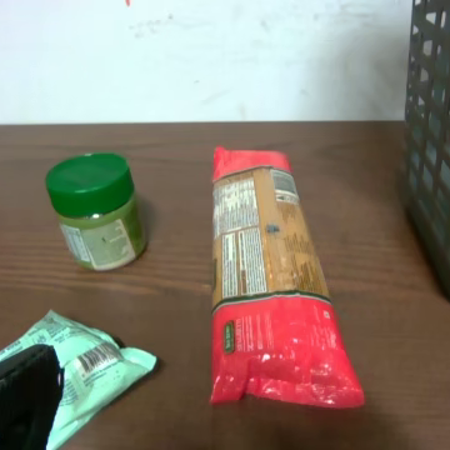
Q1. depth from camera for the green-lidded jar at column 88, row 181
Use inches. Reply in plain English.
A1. The distance between the lens and the green-lidded jar at column 88, row 181 is 12.5 in.

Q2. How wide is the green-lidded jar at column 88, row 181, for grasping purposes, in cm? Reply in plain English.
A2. From the image, the width of the green-lidded jar at column 88, row 181 is estimated at 6.0 cm.

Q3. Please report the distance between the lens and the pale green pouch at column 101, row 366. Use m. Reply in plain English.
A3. Along the camera's viewing axis, the pale green pouch at column 101, row 366 is 0.240 m out.

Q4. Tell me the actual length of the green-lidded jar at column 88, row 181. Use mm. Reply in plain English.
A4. Judging from the image, the green-lidded jar at column 88, row 181 is about 99 mm long.

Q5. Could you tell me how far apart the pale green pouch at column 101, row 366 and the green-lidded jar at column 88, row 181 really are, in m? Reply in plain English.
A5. Going straight from the pale green pouch at column 101, row 366 to the green-lidded jar at column 88, row 181 covers 0.147 m.

